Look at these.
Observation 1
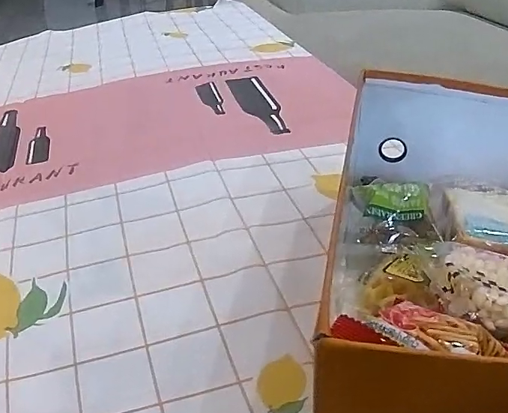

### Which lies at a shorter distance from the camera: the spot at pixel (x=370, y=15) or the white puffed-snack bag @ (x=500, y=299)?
white puffed-snack bag @ (x=500, y=299)

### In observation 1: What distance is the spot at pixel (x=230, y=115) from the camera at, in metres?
0.63

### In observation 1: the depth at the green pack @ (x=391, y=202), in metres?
0.38

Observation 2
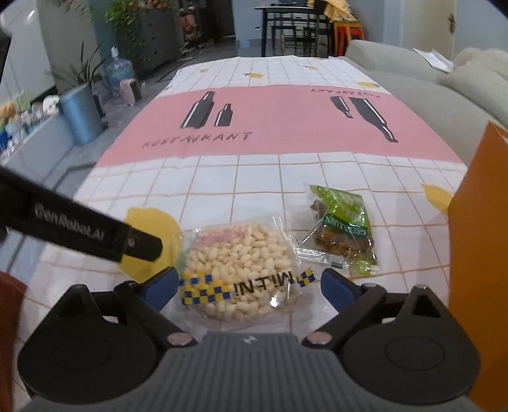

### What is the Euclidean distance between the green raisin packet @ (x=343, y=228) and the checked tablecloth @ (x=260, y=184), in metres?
0.11

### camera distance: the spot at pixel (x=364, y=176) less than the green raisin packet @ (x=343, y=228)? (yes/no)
No.

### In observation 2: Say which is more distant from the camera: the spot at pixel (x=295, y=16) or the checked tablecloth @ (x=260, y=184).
spot at pixel (x=295, y=16)

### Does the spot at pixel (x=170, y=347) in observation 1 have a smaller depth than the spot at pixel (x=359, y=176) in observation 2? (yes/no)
No.

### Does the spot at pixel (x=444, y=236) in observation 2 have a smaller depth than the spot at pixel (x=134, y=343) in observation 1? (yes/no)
Yes.

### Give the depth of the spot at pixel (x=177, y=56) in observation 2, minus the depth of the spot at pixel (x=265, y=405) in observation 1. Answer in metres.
2.75

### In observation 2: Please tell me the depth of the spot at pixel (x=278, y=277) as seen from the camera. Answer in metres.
0.15

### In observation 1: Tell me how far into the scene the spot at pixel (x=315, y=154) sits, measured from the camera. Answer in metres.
0.54

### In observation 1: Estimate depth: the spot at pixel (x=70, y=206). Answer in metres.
0.49

